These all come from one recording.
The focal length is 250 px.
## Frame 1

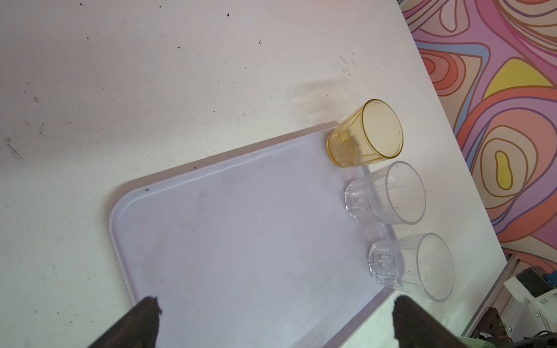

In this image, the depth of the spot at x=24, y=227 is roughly 218 mm.
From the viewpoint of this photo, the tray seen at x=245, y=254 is 306 mm away.
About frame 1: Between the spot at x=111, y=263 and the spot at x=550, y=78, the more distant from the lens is the spot at x=550, y=78.
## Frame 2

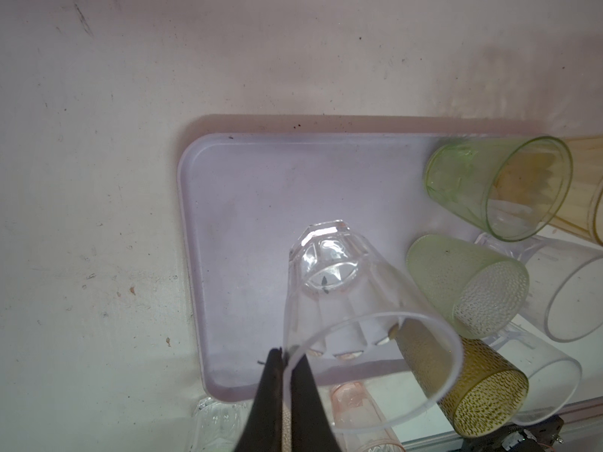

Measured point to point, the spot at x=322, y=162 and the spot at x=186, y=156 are 113 mm apart.
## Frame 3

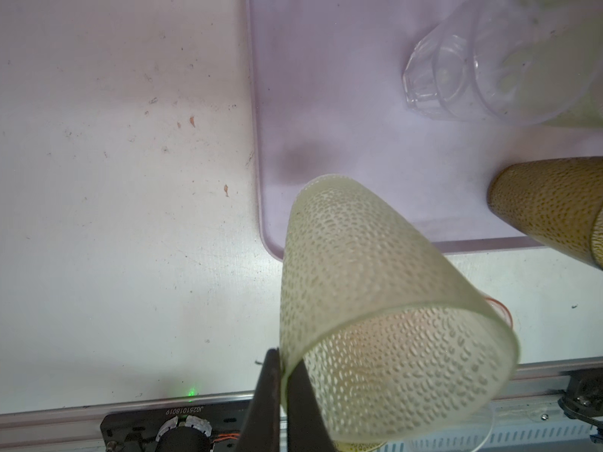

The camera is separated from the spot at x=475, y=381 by 101 mm.
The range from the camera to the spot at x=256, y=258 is 261 mm.
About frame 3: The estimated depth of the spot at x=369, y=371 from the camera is 121 mm.
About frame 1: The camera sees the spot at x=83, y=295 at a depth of 227 mm.
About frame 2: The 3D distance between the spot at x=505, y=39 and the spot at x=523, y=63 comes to 30 mm.
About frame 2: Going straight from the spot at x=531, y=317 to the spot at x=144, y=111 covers 368 mm.
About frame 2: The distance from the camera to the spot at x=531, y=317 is 247 mm.
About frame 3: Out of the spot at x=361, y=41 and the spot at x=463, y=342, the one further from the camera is the spot at x=361, y=41.
